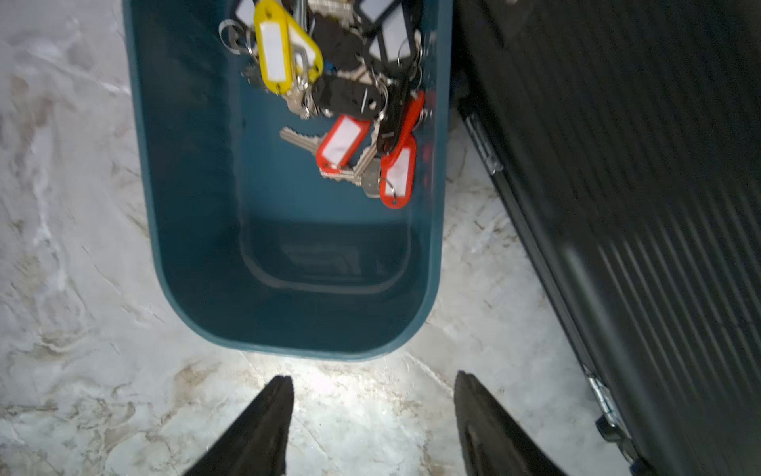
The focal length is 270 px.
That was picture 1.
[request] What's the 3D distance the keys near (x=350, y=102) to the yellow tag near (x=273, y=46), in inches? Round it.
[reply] 2
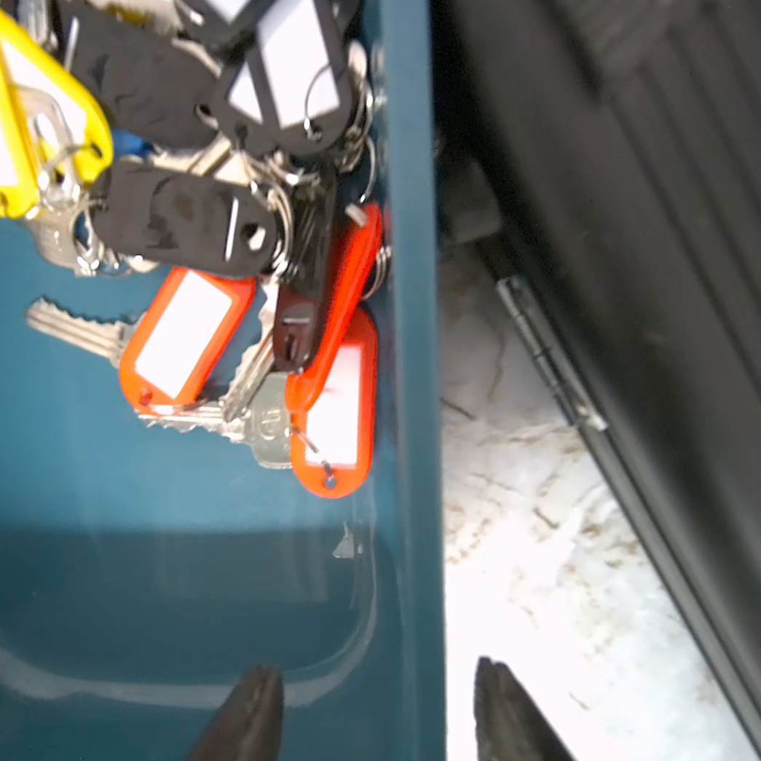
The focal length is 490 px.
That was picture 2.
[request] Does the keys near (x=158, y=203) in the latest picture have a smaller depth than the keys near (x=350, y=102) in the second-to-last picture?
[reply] yes
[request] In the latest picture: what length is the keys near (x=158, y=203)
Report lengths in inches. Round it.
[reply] 2
